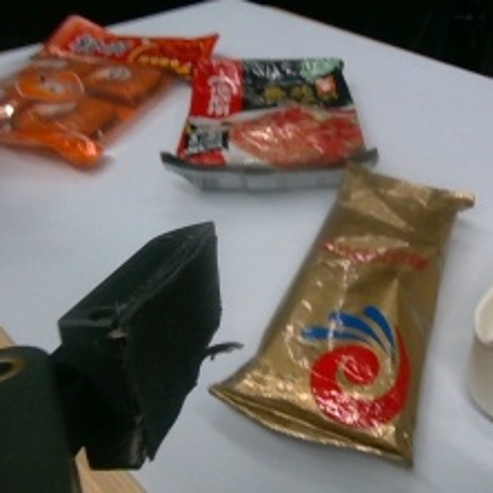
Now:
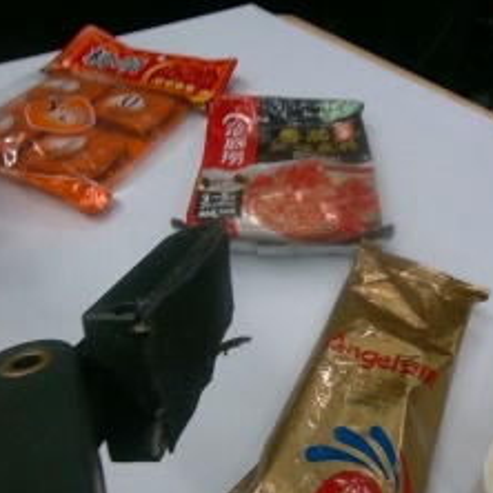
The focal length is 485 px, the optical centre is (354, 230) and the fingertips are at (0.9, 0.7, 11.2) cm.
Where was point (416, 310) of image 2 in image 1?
[404, 218]
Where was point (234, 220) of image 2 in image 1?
[222, 153]
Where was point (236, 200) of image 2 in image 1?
[223, 138]
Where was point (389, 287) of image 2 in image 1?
[377, 201]
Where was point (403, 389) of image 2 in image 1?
[394, 274]
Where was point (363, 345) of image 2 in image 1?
[353, 244]
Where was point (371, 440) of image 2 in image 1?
[366, 318]
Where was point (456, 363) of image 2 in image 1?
[445, 256]
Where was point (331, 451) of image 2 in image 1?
[327, 332]
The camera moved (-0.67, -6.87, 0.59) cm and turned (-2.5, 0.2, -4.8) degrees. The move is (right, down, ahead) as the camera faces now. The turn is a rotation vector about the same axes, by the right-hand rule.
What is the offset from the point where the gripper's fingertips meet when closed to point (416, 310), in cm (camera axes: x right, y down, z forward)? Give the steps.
In image 1: (404, 218)
Lens distortion: small
Without the rotation = (404, 218) rotated by (2.5, -0.2, 4.8) degrees = (404, 201)
Disparity in y = 201 − 310 = -109 px
Pixels from centre = 201 − 230 = -29 px
Depth = (focal length × move down − pixels from centre × move ahead) ÷ disparity = (485 × (-6.87) − (-29) × 0.59) ÷ (-109) = (-3331.95 − (-17.11)) ÷ (-109) = -3314.84 ÷ (-109) = 30.4 cm
Right of the camera = (x − centre x) × depth ÷ focal length = (416 − 354) × 30.4 ÷ 485 = 3.9 cm
Down from the camera = (y − centre y) × depth ÷ focal length = (310 − 230) × 30.4 ÷ 485 = 5.0 cm
From the fingertips = (right, down, depth) − fingertips = (3.9, 5.0, 30.4) − (0.9, 0.7, 11.2) = (3.0, 4.3, 19.2) cm
Between the fingers? no
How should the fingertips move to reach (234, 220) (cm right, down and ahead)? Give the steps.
In image 1: (222, 153)
Lens distortion: small
Without the rotation = (222, 153) rotated by (2.5, -0.2, 4.8) degrees = (227, 120)
Disparity in y = 120 − 220 = -100 px
Pixels from centre = 120 − 230 = -110 px
Depth = (focal length × move down − pixels from centre × move ahead) ÷ disparity = (485 × (-6.87) − (-110) × 0.59) ÷ (-100) = (-3331.95 − (-64.9)) ÷ (-100) = -3267.05 ÷ (-100) = 32.7 cm
Right of the camera = (x − centre x) × depth ÷ focal length = (234 − 354) × 32.7 ÷ 485 = -8.1 cm
Down from the camera = (y − centre y) × depth ÷ focal length = (220 − 230) × 32.7 ÷ 485 = -0.7 cm
From the fingertips = (right, down, depth) − fingertips = (-8.1, -0.7, 32.7) − (0.9, 0.7, 11.2) = (-9.0, -1.4, 21.5) cm
Between the fingers? no
